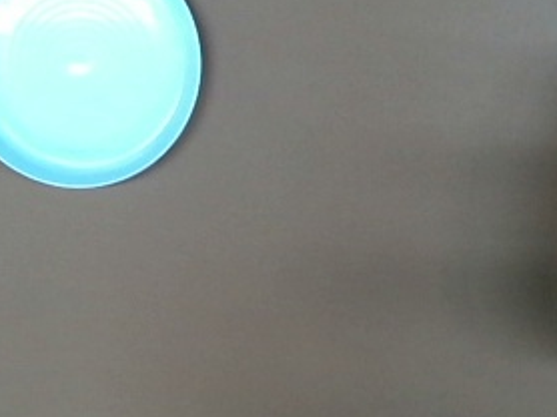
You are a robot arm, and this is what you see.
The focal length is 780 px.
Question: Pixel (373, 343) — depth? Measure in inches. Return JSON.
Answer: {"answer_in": 24.8}

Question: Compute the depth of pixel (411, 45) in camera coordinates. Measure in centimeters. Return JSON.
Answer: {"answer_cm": 58.7}

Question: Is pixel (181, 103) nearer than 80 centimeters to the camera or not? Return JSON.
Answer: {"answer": true}

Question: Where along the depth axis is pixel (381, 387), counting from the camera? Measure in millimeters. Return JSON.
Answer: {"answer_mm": 637}

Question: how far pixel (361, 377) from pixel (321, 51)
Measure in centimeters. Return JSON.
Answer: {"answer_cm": 26.2}

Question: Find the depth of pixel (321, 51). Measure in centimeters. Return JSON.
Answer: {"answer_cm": 58.5}

